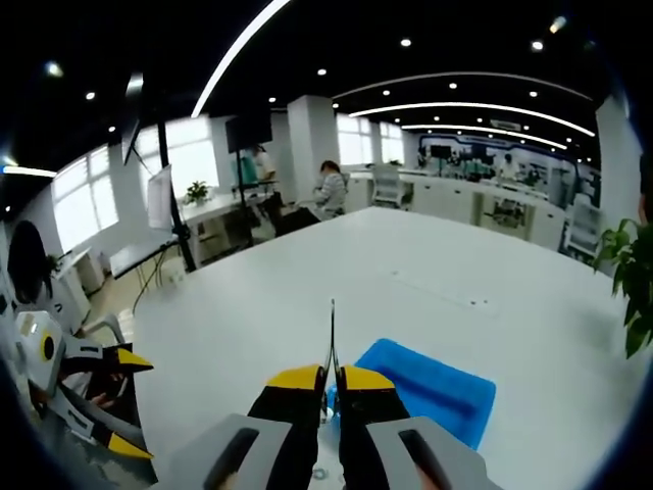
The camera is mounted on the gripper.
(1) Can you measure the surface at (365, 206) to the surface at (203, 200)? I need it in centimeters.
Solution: about 237 centimeters
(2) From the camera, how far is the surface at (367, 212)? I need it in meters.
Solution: about 1.02 meters
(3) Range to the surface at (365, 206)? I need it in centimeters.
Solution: about 313 centimeters
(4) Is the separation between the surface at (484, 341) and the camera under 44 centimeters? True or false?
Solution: true
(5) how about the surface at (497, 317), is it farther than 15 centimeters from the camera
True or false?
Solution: true
